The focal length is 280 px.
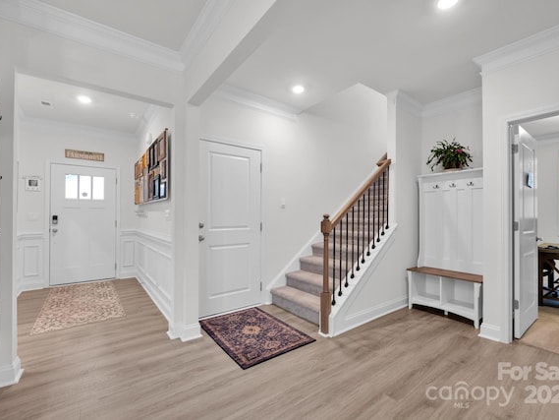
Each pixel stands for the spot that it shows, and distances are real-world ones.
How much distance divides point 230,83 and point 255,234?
1.84 m

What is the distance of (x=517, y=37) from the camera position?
2.38 m

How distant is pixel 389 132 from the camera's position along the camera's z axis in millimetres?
3591

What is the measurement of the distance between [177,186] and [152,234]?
160cm

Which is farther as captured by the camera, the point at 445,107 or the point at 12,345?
the point at 445,107

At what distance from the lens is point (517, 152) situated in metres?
2.60

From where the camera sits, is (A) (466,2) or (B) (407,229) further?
(B) (407,229)

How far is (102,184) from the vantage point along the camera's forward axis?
5127 mm

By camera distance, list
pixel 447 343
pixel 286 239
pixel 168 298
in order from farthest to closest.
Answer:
pixel 286 239
pixel 168 298
pixel 447 343

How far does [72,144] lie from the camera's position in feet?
15.9

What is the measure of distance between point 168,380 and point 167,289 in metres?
1.36

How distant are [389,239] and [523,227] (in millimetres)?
1255

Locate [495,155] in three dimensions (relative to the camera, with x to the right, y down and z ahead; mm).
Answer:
(2075, -519, 2643)

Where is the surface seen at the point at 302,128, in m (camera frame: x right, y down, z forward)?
(0.33, -1.19, 4.06)

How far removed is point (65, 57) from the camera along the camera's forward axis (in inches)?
86.6

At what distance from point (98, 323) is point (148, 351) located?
1.05 m

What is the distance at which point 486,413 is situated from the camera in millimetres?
1674

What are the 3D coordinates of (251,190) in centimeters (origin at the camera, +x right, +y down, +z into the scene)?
(-35, -25, 357)

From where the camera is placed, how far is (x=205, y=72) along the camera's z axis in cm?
230

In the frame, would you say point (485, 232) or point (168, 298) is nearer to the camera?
point (485, 232)

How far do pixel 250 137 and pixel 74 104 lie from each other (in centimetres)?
261

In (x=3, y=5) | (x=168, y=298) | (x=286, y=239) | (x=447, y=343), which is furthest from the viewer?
(x=286, y=239)

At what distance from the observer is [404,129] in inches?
143
